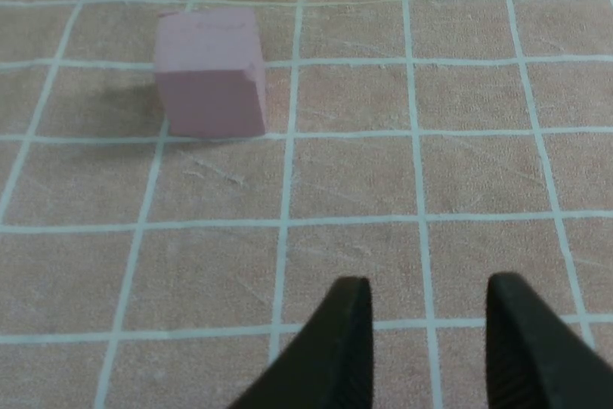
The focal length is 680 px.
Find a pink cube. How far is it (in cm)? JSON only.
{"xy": [208, 62], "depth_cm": 23.8}
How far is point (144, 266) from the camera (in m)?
0.23
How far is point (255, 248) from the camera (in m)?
0.23
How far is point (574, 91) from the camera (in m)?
0.28
